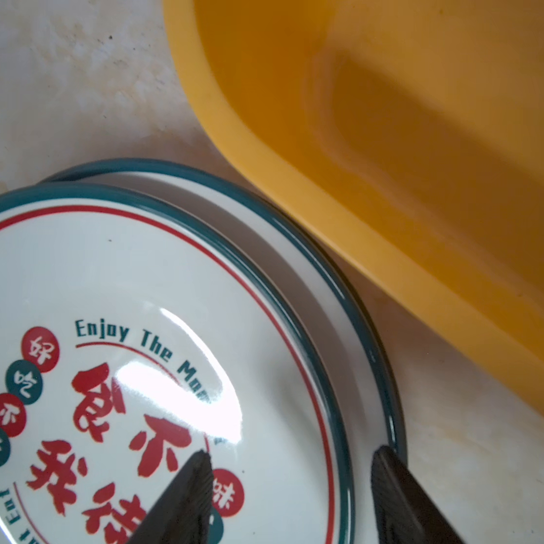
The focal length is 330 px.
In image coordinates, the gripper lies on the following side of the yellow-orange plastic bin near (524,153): left.
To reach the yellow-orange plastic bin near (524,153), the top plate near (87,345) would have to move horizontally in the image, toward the right.
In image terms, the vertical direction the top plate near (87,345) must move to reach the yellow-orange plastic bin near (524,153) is up.
